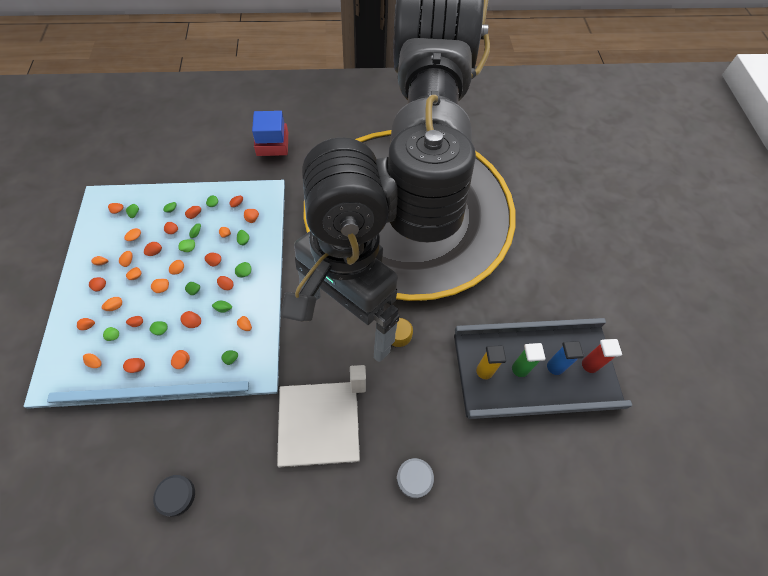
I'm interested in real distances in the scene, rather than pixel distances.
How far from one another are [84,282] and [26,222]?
0.16 metres

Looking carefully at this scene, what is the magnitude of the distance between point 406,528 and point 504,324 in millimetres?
273

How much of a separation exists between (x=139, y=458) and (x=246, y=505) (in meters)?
0.14

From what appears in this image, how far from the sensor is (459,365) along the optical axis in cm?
61.6

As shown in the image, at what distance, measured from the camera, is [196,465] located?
55.8 centimetres

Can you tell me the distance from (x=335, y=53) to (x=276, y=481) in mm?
1953

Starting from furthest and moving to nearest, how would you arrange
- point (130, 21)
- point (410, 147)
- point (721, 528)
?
point (130, 21)
point (721, 528)
point (410, 147)

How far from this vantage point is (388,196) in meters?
0.41

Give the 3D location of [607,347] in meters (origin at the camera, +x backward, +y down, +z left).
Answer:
(-0.566, 0.070, -0.262)

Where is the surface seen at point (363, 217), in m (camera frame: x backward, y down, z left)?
(-0.409, -0.060, 0.017)

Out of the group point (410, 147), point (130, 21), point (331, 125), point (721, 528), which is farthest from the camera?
point (130, 21)

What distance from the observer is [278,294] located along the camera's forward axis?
0.66 meters

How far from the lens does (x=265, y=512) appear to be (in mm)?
537

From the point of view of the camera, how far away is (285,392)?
23.37 inches

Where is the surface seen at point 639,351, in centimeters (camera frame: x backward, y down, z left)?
(-64.4, 8.5, -34.1)

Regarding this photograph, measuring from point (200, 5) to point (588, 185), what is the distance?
208.0cm

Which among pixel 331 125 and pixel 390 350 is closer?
pixel 390 350

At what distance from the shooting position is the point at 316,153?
420mm

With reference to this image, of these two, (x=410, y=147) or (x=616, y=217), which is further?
(x=616, y=217)

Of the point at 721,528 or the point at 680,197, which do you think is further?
the point at 680,197

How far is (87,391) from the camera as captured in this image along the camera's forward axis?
0.57 meters

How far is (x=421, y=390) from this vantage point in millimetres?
609

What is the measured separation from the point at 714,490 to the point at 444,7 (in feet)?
2.05
